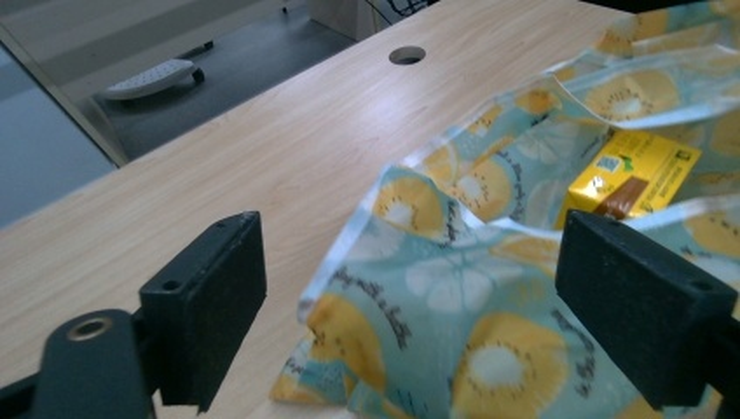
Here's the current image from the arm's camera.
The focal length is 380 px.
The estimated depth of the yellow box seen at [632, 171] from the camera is 7.5 in.
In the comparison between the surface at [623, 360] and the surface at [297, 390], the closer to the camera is the surface at [623, 360].
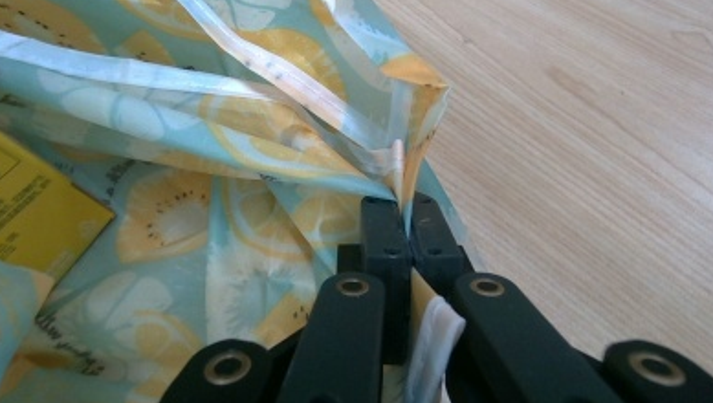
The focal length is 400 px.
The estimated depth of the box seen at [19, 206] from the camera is 4.0 in.
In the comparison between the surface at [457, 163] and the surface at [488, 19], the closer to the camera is the surface at [457, 163].
